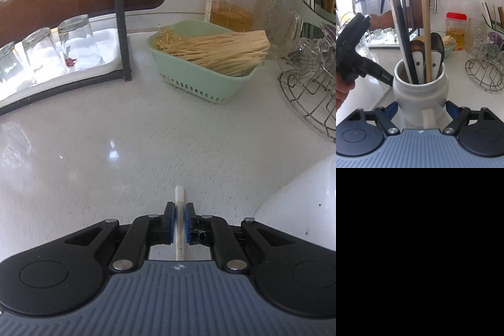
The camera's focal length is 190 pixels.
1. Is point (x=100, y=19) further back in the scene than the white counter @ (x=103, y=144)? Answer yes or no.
yes
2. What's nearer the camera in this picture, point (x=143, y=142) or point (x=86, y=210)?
point (x=86, y=210)
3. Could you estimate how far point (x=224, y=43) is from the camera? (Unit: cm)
19.3
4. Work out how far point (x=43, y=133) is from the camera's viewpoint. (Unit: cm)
21.5
